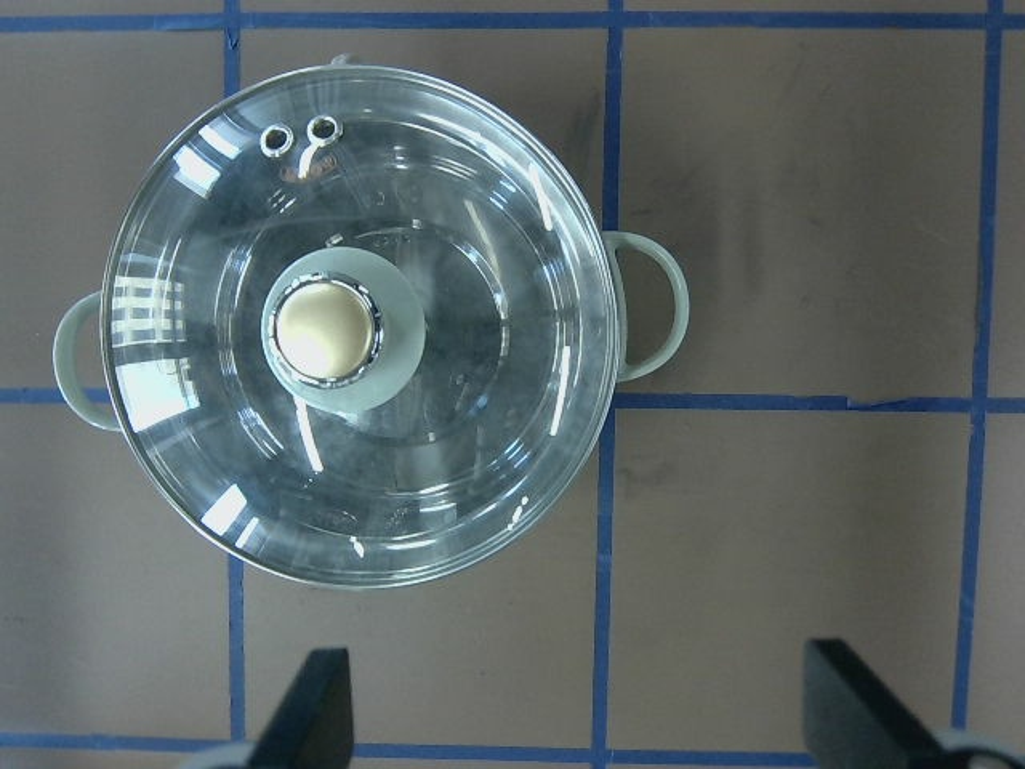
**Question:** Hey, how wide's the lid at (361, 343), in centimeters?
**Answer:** 23.7 centimeters

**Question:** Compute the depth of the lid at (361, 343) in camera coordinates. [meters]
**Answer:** 0.283 meters

